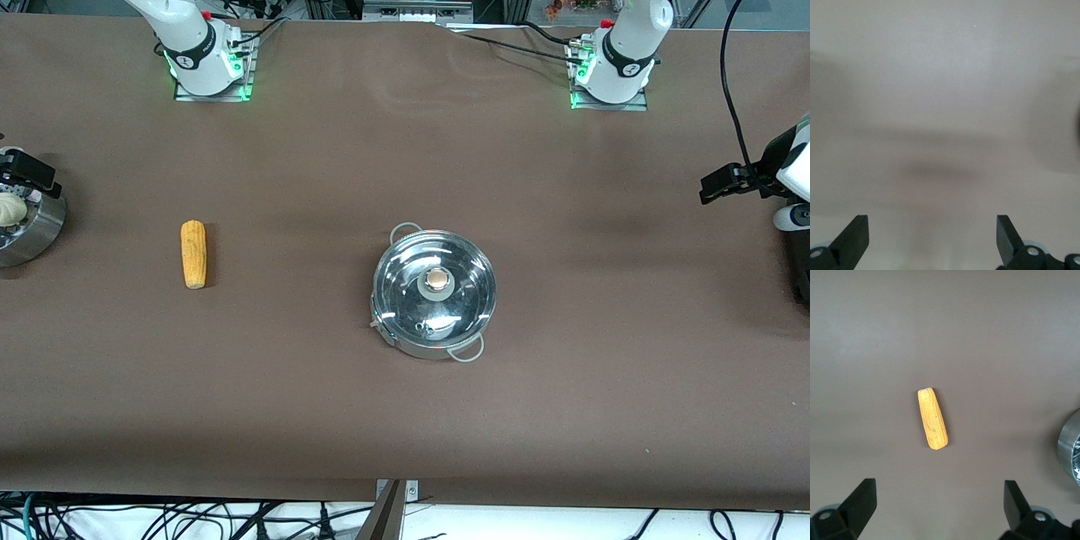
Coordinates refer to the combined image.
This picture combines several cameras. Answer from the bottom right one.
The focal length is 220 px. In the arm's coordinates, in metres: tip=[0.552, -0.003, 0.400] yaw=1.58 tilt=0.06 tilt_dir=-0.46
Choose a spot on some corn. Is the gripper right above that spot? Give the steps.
Corn: at (933, 418)
Spot straight below the gripper: (955, 402)
Error right in the picture ≈ -0.051 m
Error up in the picture ≈ -0.032 m
Picture right, in the arm's axes = (cos(yaw), sin(yaw)) = (cos(1.58), sin(1.58)) = (-0.009, 1.000)
Picture up, in the arm's axes = (-sin(yaw), cos(yaw)) = (-1.000, -0.009)
Move = error right × picture right + error up × picture up = -0.051 × (-0.009, 1.000) + (-0.032) × (-1.000, -0.009) = (0.032, -0.051) m
Target = tip + move = (0.552, -0.003) + (0.032, -0.051) = (0.584, -0.054) m
Length of the move = √(0.032² + (-0.051)²) = 0.060 m
Lined up (within 0.02 m)? 0.060 ≥ 0.02, so no
